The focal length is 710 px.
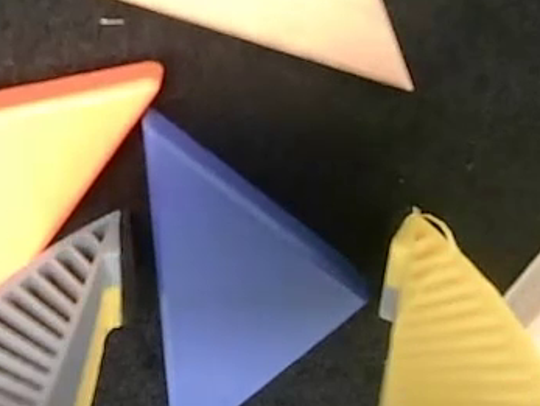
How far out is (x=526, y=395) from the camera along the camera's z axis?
0.09 m

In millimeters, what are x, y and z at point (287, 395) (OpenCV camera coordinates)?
(3, 35, 138)

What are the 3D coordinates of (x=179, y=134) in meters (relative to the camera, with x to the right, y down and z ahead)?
(-0.013, -0.010, 0.101)

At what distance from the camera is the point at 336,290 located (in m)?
0.11

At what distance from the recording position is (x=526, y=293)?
127mm

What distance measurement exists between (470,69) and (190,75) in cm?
4.1

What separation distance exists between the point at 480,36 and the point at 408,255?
0.03 metres

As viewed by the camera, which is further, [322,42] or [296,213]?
[296,213]

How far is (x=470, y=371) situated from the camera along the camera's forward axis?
0.09 meters

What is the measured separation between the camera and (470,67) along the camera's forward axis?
0.350 feet

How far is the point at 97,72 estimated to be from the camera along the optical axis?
96 millimetres

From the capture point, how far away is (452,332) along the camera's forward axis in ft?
0.33

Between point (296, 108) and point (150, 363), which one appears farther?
point (150, 363)

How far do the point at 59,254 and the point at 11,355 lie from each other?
0.73 inches

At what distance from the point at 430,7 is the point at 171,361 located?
0.07 m

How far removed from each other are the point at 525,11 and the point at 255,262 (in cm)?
5.2

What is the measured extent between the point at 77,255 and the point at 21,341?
1.7 cm

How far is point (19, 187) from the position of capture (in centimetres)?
9.6

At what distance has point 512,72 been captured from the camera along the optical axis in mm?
108

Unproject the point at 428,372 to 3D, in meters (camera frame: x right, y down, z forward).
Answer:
(0.019, 0.020, 0.094)

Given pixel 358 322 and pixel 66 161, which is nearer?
pixel 66 161
